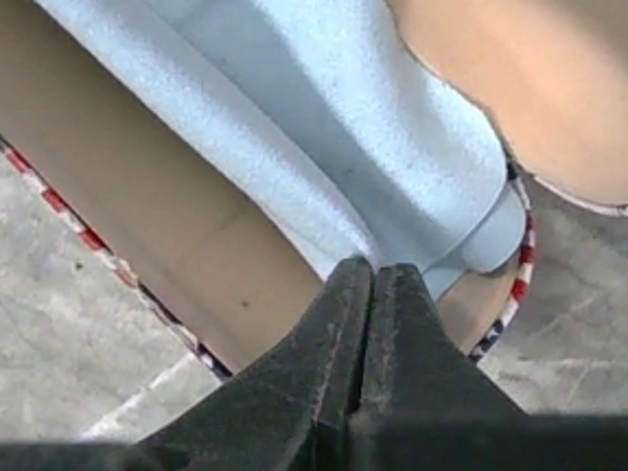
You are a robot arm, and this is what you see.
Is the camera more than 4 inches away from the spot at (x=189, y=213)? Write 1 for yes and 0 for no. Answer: 1
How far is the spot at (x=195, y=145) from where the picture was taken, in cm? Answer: 15.3
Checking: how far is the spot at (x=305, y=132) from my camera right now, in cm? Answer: 16.0
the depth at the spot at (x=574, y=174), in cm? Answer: 15.1
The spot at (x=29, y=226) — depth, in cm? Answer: 20.2
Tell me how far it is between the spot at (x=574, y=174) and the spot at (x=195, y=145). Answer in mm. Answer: 61
